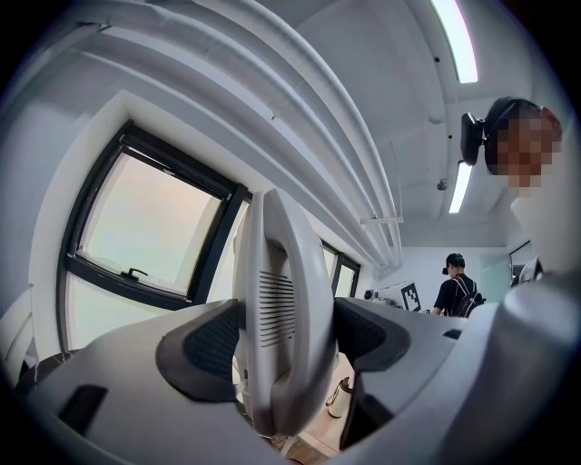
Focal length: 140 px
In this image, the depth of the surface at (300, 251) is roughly 3.4 inches.
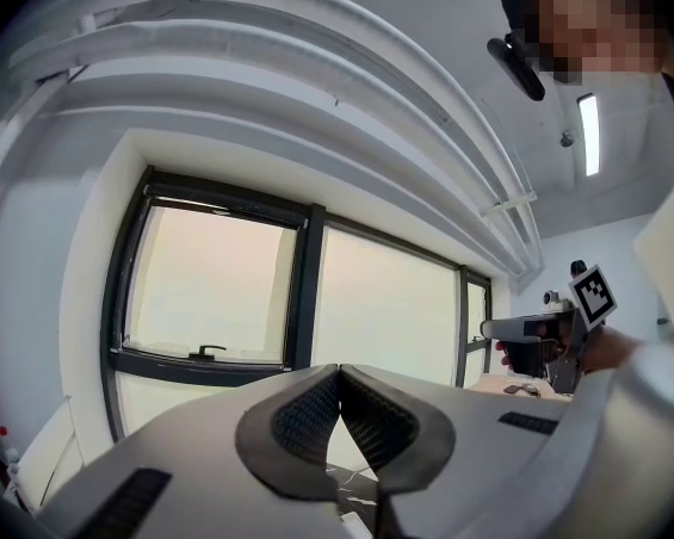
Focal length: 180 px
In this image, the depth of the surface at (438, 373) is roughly 52.7 inches.
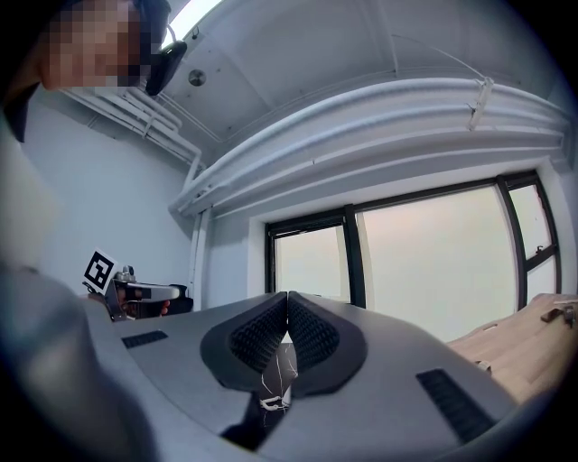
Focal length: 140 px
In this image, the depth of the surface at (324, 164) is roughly 39.0 inches.
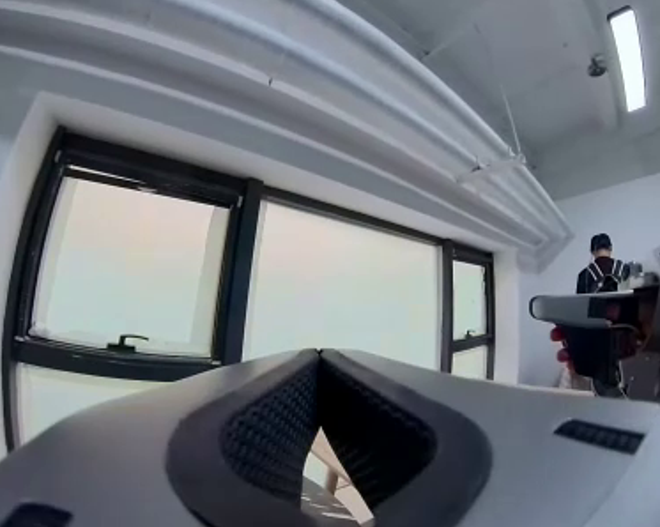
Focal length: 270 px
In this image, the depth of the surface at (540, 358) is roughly 88.4 inches.
